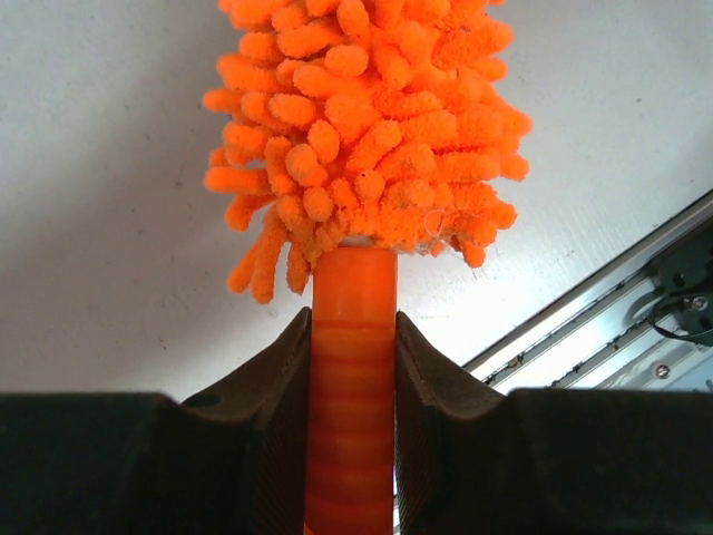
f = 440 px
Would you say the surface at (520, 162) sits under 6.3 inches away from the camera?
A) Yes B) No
A)
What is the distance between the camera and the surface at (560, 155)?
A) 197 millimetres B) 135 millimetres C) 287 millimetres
C)
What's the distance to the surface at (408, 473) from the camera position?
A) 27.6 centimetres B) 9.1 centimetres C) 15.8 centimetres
B)
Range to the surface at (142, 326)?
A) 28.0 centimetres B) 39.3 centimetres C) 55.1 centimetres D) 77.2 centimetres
A)
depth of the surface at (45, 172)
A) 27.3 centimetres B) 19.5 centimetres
A)
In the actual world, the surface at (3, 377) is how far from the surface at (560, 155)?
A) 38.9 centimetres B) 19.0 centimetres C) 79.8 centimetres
A)
